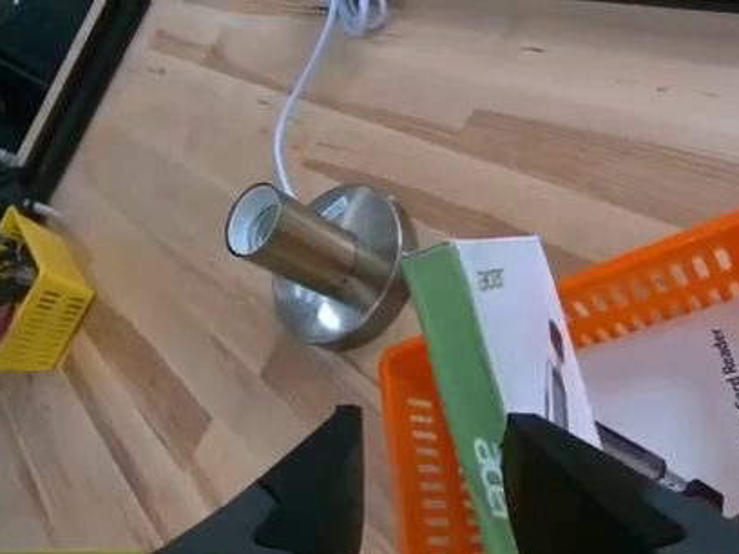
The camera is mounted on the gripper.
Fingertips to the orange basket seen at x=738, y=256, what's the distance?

14.1 centimetres

